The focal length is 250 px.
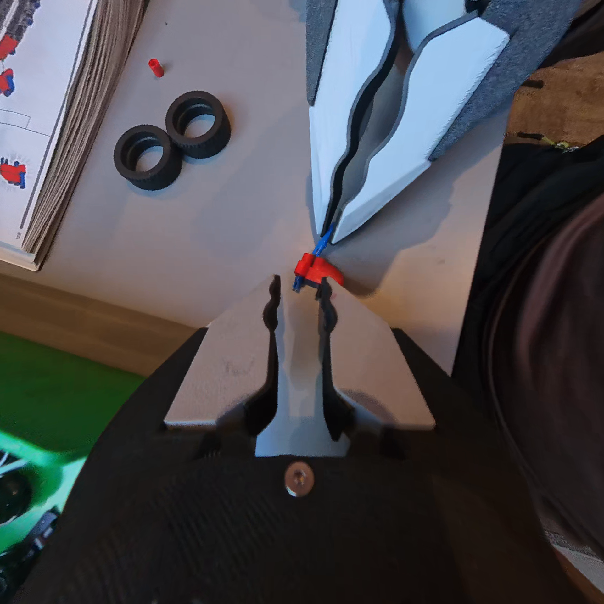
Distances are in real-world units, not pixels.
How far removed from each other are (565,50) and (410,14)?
150 mm

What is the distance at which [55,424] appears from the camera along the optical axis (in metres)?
0.080

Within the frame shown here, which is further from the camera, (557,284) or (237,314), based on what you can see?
(557,284)

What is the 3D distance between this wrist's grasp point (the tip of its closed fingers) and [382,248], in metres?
0.060

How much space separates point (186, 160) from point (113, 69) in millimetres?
96

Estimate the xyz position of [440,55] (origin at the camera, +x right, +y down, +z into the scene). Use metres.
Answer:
(0.051, -0.090, 0.093)

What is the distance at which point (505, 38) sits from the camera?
8.5 centimetres

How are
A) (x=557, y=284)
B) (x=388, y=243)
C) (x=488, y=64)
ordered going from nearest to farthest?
(x=488, y=64), (x=388, y=243), (x=557, y=284)

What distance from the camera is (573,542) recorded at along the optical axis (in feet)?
0.799

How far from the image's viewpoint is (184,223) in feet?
0.598

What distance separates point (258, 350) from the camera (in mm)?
84

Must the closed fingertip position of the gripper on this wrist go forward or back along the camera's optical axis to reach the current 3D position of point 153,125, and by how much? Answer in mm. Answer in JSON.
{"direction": "forward", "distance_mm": 25}

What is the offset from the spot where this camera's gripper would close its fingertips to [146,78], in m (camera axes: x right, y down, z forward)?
(-0.121, -0.160, 0.046)

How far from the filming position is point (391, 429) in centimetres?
6.3

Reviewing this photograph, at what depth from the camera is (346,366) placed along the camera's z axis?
79 millimetres

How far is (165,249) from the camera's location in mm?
181

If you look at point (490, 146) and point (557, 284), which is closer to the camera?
point (490, 146)

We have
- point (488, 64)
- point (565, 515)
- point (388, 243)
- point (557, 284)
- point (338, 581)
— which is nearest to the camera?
point (338, 581)

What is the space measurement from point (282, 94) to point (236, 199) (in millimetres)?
86

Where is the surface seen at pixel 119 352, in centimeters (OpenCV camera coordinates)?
(-12.7, 3.5, 17.6)

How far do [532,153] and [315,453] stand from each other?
35.7 cm

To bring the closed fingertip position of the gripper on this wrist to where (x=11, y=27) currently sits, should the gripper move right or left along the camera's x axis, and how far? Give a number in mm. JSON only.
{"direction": "left", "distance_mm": 209}

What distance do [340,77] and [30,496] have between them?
30.3 cm

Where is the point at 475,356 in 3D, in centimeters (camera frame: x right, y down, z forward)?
(17.2, 5.4, 25.1)

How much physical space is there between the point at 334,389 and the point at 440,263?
0.132 metres

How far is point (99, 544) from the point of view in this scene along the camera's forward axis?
0.042 metres

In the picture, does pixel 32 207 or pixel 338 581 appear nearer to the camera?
pixel 338 581
